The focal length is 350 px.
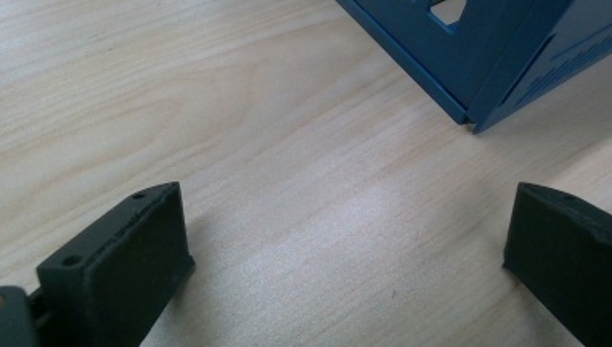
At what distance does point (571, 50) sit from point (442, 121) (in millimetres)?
39

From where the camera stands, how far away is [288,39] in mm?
138

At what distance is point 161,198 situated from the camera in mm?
73

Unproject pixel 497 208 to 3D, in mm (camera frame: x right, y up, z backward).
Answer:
(58, -10, -104)

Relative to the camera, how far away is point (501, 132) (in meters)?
0.12

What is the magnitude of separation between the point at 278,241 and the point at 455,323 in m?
0.05

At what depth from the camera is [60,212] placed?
0.344ft

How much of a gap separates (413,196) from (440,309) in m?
0.03

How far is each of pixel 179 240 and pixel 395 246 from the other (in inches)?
2.29

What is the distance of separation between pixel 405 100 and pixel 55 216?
0.390ft

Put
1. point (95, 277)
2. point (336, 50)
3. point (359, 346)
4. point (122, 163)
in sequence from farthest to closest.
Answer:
point (336, 50), point (122, 163), point (359, 346), point (95, 277)

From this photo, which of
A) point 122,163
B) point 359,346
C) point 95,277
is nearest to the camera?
point 95,277

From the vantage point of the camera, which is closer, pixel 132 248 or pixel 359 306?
pixel 132 248

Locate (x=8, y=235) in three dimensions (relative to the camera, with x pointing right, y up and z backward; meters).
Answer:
(-0.087, -0.018, -0.102)

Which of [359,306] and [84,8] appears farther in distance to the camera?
[84,8]

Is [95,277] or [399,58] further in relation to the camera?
[399,58]

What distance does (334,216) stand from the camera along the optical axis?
0.10 m

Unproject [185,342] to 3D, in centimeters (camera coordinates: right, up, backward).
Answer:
(-3.1, -4.3, -8.8)

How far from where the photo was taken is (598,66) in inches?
5.07

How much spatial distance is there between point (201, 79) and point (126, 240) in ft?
0.27

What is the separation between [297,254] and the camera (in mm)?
98

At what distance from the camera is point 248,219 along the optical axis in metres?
0.10

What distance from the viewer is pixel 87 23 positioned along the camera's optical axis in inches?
5.67
